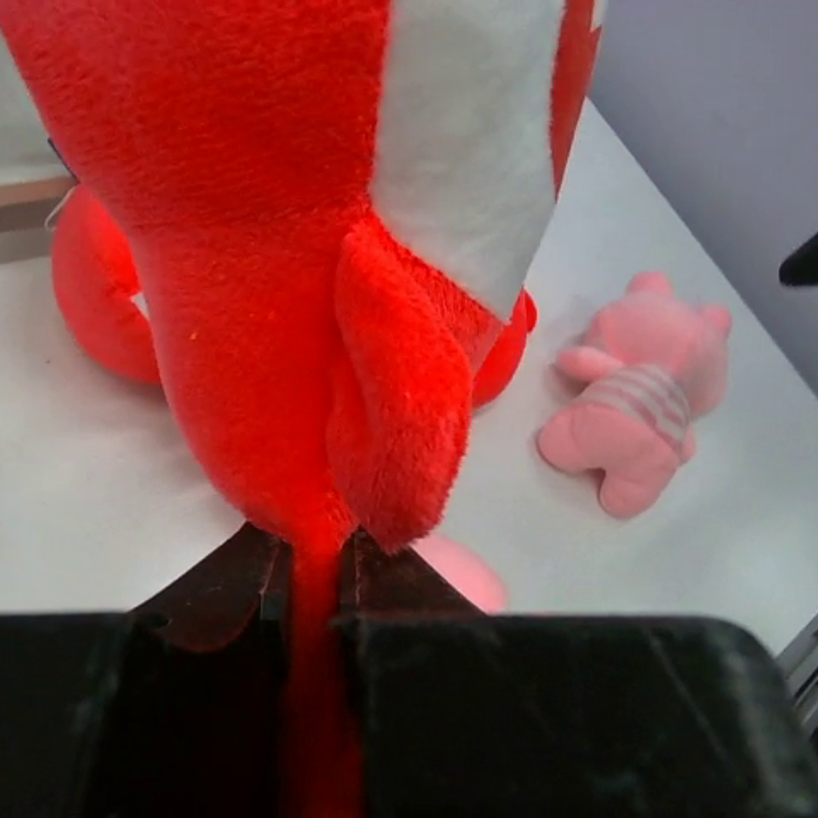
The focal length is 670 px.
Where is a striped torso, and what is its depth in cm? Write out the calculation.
Location: (643, 391)
Edge pixels: (605, 377), (688, 420)
Span in the image = sqrt((688 - 605)^2 + (420 - 377)^2) = 93 px
True span: about 6.4 cm
Distance = focal length * true span / span in the image = 670 * 6.4 / 93 = 46.1 cm
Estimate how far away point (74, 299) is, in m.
0.335
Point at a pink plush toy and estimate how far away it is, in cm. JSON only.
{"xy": [650, 358], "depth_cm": 48.5}
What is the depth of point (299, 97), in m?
0.083
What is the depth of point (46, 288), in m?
0.390
